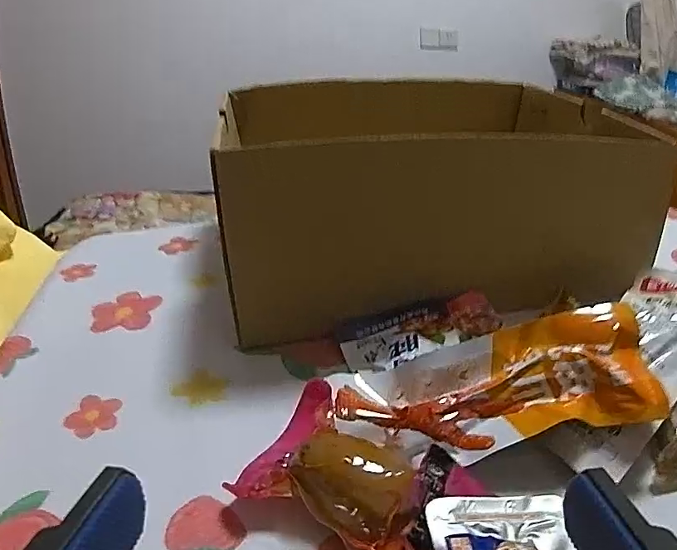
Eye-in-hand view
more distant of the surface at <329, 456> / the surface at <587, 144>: surface at <587, 144>
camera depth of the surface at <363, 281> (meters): 0.280
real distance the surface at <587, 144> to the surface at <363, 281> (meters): 0.151
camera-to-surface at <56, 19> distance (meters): 1.566
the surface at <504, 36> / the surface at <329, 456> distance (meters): 2.163
